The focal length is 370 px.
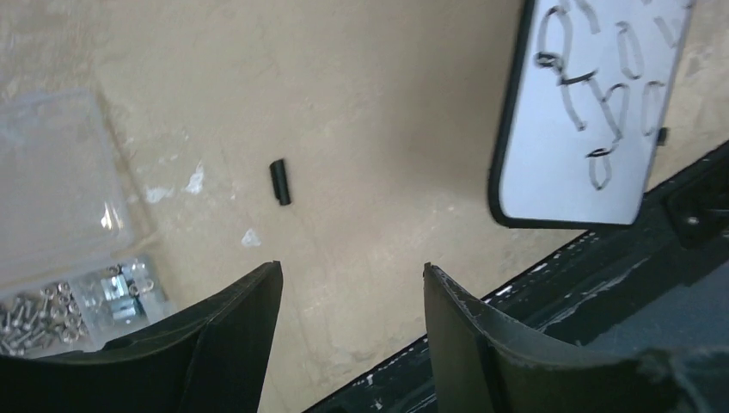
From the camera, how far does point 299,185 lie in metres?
0.343

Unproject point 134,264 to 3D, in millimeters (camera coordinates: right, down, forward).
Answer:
(-207, 48, 321)

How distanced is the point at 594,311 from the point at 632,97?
0.781 feet

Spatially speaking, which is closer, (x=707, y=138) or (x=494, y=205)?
(x=494, y=205)

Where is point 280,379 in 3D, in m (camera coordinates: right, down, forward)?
(-0.089, 0.168, 0.366)

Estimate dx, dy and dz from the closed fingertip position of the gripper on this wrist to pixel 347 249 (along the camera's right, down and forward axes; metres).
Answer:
(-0.014, 0.015, 0.211)

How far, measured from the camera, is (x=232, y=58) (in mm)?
319

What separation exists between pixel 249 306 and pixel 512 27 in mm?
366

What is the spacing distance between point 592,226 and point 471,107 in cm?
15.5

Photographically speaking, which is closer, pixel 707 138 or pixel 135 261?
pixel 135 261

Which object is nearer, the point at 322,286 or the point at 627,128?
the point at 627,128

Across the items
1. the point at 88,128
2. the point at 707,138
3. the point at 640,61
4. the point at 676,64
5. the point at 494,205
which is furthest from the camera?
the point at 707,138

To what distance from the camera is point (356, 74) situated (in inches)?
13.29

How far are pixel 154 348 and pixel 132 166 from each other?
1.014 ft

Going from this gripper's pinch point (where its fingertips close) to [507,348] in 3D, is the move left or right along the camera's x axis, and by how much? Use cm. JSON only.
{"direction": "right", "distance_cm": 3.4}

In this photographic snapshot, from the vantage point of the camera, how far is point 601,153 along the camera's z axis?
26.3 centimetres

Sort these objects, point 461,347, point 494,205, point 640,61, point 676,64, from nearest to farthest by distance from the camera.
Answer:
point 461,347, point 494,205, point 640,61, point 676,64

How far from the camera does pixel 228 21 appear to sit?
0.314m

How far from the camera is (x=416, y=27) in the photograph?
1.116ft

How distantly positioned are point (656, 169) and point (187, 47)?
49.0 cm

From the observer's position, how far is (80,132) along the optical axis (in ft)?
1.006

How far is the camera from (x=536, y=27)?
171mm

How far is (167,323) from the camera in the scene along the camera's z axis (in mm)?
86

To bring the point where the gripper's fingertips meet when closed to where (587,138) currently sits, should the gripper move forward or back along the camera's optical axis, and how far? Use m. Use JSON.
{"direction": "forward", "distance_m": 0.091}

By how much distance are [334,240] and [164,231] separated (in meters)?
0.153

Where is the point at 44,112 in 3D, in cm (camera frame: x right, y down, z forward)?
(-26.8, -8.0, 30.0)

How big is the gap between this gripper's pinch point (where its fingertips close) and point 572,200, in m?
0.170
